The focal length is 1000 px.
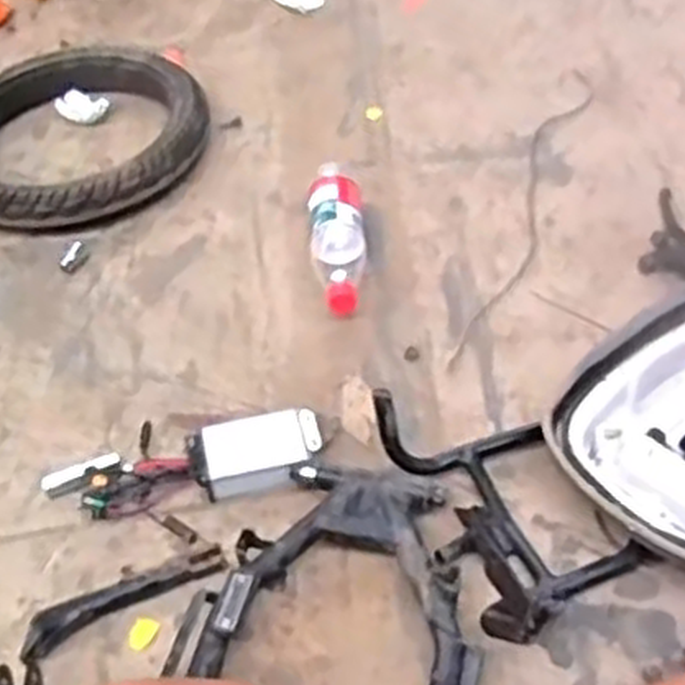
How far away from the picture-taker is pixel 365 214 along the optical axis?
1187mm

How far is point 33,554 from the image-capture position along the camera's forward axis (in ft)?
3.02

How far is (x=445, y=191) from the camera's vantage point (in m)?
1.25

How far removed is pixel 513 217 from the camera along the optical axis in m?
1.20

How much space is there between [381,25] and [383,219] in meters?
0.45

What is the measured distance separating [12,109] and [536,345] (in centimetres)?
78.1

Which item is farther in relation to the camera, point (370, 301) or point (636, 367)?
point (370, 301)

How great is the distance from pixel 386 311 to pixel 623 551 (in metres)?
0.38

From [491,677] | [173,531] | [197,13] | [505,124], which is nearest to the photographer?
[491,677]

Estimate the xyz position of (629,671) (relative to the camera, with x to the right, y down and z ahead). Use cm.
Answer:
(23.1, 26.5, 80.8)

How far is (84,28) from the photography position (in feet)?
5.12

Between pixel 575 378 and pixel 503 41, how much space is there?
26.04 inches

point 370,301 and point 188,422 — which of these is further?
point 370,301

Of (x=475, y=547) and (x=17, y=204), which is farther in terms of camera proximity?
(x=17, y=204)

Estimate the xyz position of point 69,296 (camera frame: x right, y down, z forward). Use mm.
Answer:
(-318, -53, 1157)

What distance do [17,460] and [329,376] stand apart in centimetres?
33.0

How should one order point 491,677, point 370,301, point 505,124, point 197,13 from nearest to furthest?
point 491,677 < point 370,301 < point 505,124 < point 197,13

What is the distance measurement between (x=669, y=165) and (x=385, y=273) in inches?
15.05

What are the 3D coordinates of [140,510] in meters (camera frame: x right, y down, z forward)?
(-0.193, 0.160, 0.945)

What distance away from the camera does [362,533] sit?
868mm

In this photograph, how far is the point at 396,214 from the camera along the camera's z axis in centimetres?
121.7

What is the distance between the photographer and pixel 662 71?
4.490 feet

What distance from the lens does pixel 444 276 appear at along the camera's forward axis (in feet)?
3.74
